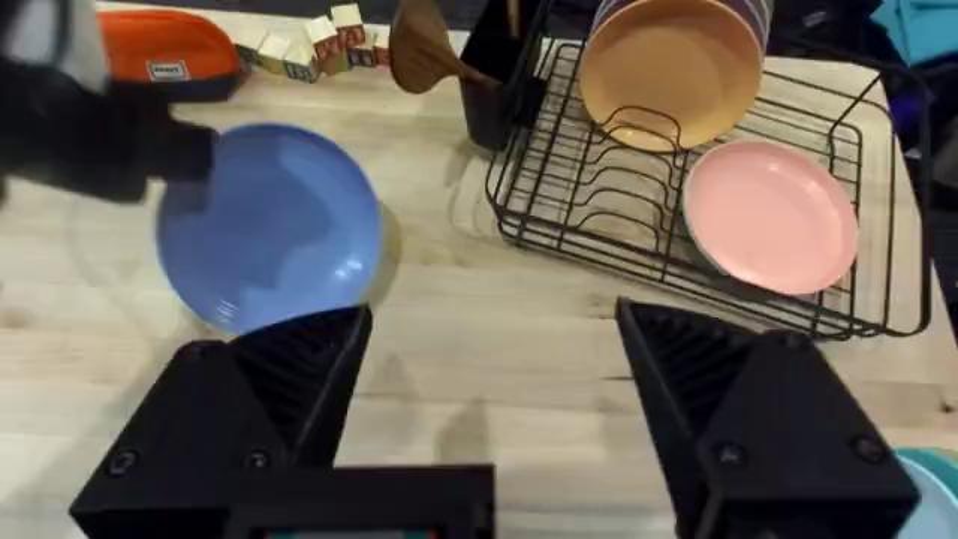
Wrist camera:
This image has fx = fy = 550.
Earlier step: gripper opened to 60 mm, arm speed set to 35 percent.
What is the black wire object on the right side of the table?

A dish rack

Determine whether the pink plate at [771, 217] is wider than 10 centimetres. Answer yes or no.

yes

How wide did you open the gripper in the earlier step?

60 mm

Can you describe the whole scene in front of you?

I'm looking down at a pale wooden surface, with my black gripper fingers in the foreground. A blue dish sits on the left, and a black wire rack on the right holds pink and peach dishes. Along the far edge there are a wooden spoon, some letter blocks and an orange item with a label.

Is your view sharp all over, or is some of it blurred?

Blurred at the upper left

